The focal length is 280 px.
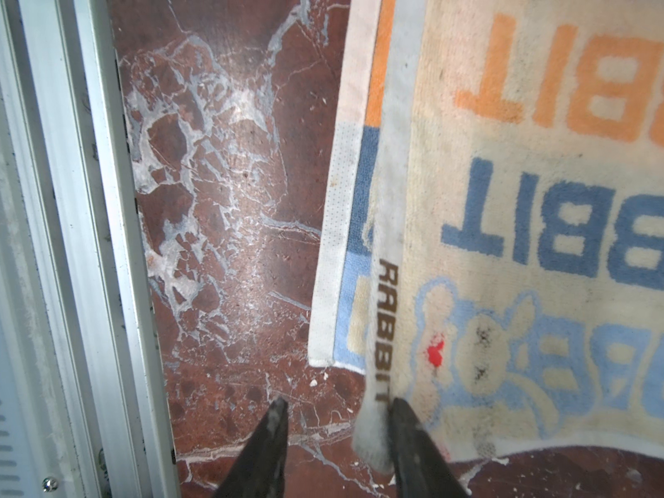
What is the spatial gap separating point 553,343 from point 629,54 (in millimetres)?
131

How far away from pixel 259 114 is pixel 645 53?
0.18 metres

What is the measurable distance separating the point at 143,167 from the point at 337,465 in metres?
0.20

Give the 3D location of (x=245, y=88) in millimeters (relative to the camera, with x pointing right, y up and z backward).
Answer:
(-45, 78, -147)

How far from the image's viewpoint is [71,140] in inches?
6.22

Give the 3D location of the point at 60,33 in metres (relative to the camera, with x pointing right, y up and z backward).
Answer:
(-0.142, 0.106, -0.150)

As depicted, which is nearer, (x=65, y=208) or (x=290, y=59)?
(x=290, y=59)

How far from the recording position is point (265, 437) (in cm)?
7.6

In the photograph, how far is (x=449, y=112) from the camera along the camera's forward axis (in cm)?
13.2

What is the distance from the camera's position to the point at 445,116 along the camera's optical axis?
132 mm

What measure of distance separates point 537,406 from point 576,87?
15.2cm

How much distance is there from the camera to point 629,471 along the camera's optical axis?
165mm

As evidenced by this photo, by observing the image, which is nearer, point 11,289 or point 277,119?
point 277,119

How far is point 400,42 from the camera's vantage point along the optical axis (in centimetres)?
13.3

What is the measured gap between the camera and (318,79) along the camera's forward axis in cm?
14.4

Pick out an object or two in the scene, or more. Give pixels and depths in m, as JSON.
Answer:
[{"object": "aluminium rail", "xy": [76, 216], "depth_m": 0.165}]

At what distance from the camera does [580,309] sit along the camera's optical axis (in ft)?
0.47
